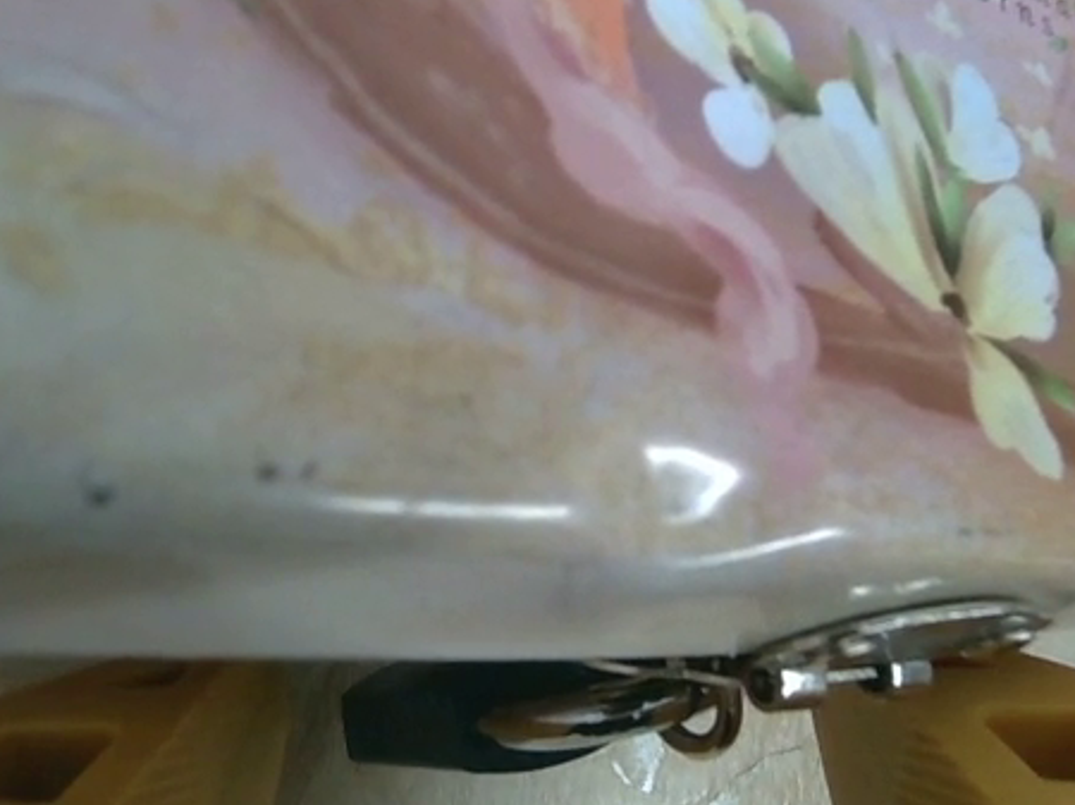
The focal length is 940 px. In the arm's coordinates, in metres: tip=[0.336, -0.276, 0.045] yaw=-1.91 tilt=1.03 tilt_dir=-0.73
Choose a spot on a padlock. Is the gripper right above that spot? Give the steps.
Padlock: at (428, 717)
Spot straight below the gripper: (553, 669)
Offset right in the picture ≈ -0.008 m
Offset up in the picture ≈ -0.004 m
Picture right, in the arm's axes = (cos(yaw), sin(yaw)) = (cos(-1.91), sin(-1.91)) = (-0.333, -0.943)
Picture up, in the arm's axes = (-sin(yaw), cos(yaw)) = (0.943, -0.333)
Move = offset right * picture right + offset up * picture up = -0.008 * (-0.333, -0.943) + (-0.004) * (0.943, -0.333) = (-0.001, 0.009) m
Goal = tip + move = (0.336, -0.276) + (-0.001, 0.009) = (0.335, -0.267) m
Length of the move = sqrt((-0.001)^2 + 0.009^2) = 0.009 m
Lined up (within 0.02 m)? 0.009 < 0.02, so yes
